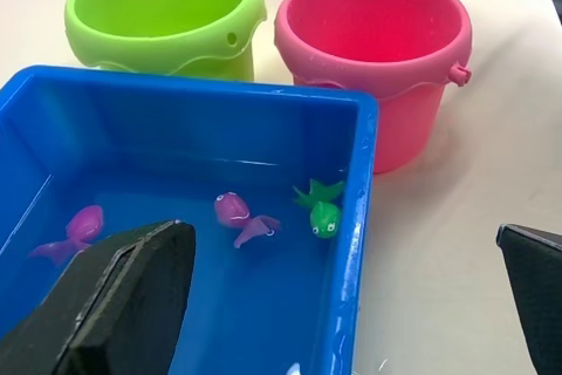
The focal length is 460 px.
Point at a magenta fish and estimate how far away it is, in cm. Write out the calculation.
Location: (233, 212)
Edges: (230, 192), (257, 235)
Span in the image = sqrt((257 - 230)^2 + (235 - 192)^2) = 51 px
True span: about 3.0 cm
Distance from the camera = focal length * true span / span in the image = 460 * 3.0 / 51 = 27.1 cm
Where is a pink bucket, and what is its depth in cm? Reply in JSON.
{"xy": [384, 33], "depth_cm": 30.8}
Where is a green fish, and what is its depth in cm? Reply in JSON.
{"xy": [324, 212], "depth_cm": 23.6}
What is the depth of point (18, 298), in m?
0.23
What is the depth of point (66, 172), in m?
0.26
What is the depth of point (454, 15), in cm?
26.7
